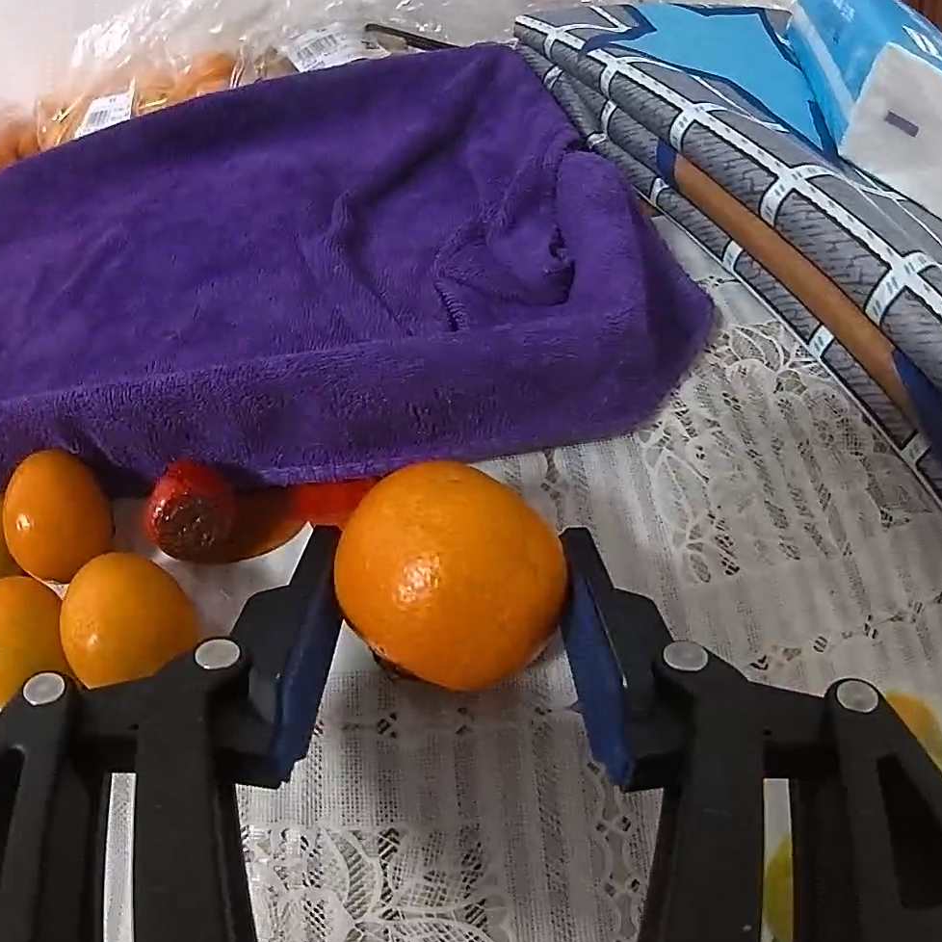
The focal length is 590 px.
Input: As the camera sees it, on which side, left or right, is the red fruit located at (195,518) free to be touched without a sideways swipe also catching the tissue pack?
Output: left
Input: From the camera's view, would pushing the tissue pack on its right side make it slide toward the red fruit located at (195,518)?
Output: yes
